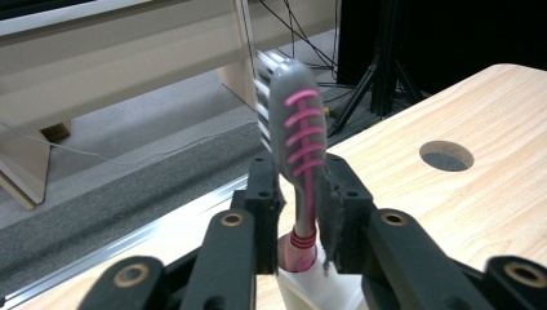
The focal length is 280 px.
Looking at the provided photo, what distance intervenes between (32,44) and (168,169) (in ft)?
2.299

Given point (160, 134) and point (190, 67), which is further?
point (160, 134)

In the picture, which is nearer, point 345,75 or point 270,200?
point 270,200

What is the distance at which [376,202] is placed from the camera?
0.255 m

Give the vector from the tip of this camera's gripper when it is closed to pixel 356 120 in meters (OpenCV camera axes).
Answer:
(0.411, -0.181, 1.292)

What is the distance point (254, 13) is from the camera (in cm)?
134.7

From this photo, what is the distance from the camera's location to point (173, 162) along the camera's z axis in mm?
1429

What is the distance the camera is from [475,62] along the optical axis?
0.997 m

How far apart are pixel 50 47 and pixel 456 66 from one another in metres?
1.529

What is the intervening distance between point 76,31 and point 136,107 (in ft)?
3.053

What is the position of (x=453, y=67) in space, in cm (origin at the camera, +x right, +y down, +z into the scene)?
(69.8, -33.8, 107.5)

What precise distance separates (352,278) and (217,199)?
21.8 centimetres

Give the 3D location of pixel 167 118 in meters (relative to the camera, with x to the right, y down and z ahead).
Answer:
(-0.673, -0.236, 1.777)

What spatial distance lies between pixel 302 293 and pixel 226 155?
133.0 cm

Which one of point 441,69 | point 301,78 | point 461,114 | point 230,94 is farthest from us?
point 230,94

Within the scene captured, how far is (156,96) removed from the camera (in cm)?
204.5

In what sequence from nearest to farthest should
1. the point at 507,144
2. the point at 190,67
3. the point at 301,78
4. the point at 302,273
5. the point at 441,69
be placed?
the point at 301,78 → the point at 302,273 → the point at 507,144 → the point at 441,69 → the point at 190,67

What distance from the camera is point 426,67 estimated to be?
46.18 inches

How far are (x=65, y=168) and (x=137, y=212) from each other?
0.642 m

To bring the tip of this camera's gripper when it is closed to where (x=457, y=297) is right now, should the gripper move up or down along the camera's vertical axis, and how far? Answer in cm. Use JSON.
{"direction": "down", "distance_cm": 1.7}

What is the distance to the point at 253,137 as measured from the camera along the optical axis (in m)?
1.502

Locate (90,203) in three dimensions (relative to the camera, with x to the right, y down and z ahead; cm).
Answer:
(-82.9, 21.9, 126.5)

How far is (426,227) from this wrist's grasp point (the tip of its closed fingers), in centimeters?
17.1

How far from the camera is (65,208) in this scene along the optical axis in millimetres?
1259

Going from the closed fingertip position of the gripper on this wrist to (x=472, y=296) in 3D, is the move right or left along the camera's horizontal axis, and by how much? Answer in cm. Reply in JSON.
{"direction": "right", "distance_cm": 2.5}

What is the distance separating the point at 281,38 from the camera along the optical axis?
149.7cm
